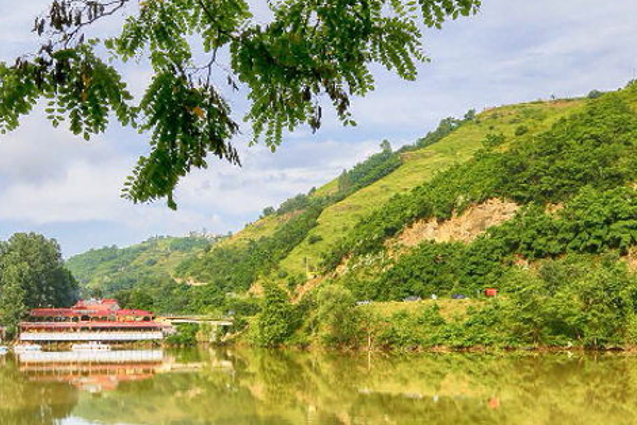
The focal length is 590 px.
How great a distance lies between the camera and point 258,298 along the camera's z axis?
76309 mm

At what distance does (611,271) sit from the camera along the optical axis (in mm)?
49022

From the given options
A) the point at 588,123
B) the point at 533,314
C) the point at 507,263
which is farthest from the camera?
the point at 588,123

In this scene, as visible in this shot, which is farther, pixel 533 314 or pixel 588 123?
pixel 588 123

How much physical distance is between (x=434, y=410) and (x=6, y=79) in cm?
2171

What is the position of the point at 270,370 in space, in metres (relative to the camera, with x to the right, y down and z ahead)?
(-3.63, 11.59, 41.31)

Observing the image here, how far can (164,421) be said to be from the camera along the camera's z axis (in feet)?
71.0

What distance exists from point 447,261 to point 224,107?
64.2 m

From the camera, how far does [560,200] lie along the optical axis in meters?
71.5

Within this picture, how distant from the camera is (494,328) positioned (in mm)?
49610

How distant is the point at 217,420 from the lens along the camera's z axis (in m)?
21.8

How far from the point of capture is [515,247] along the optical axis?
6526 centimetres

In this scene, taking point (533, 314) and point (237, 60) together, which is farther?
point (533, 314)

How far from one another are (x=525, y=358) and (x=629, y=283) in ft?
36.4

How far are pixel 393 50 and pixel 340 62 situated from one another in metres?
0.29

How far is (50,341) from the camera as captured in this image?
60.5m

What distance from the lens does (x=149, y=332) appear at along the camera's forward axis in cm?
6446

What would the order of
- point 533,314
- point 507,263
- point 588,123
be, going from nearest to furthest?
point 533,314 → point 507,263 → point 588,123

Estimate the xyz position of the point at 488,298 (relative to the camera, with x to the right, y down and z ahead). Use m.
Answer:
(14.93, 8.06, 53.82)

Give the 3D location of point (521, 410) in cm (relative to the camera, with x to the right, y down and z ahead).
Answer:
(730, 737, 2154)

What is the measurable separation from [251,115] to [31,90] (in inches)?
43.3

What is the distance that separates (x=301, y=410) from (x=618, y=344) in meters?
32.1

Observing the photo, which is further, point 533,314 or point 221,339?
point 221,339
